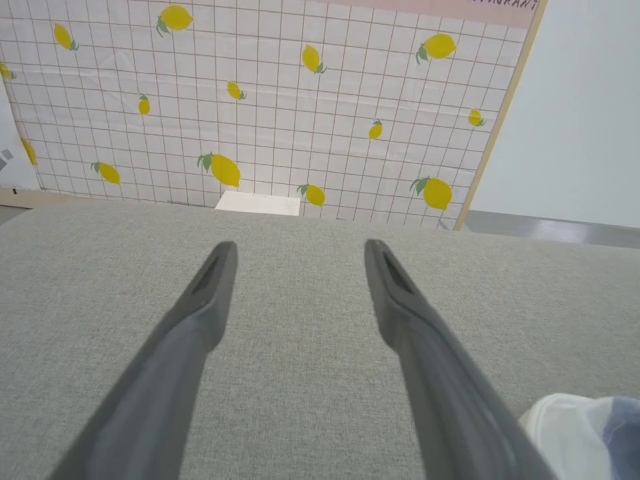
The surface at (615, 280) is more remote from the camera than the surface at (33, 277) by one hundred fifteen millimetres.
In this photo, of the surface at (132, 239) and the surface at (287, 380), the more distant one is the surface at (132, 239).
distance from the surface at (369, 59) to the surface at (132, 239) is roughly six hundred seventy-one millimetres
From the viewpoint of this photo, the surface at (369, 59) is seven hundred forty-five millimetres away.
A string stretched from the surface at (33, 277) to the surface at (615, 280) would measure five hundred ninety-two millimetres.
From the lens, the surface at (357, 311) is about two hundred seventy-six millimetres away.
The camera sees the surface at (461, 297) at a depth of three hundred ten millimetres.
